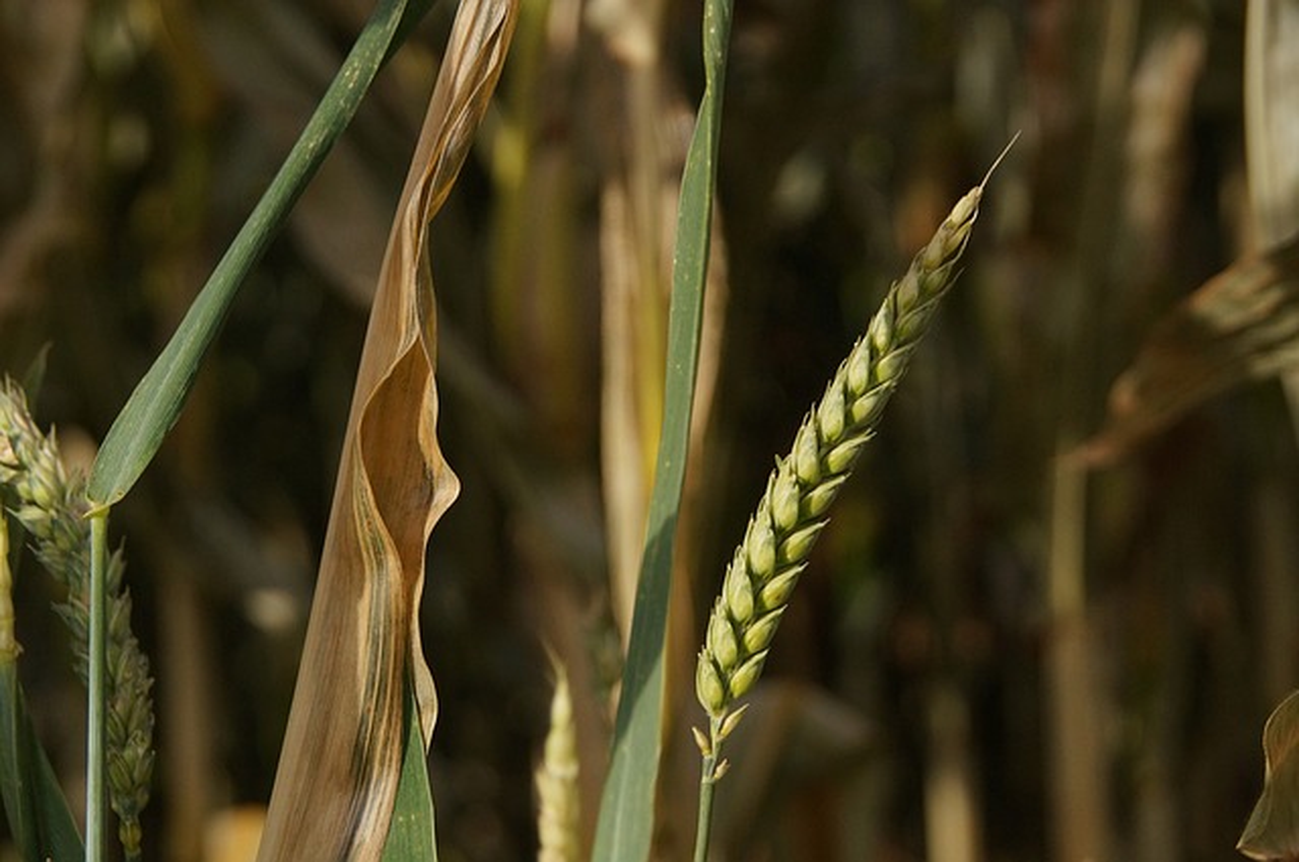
[request] What length does the green seed husk located at (816, 481) have?
[reply] About 9.5 cm
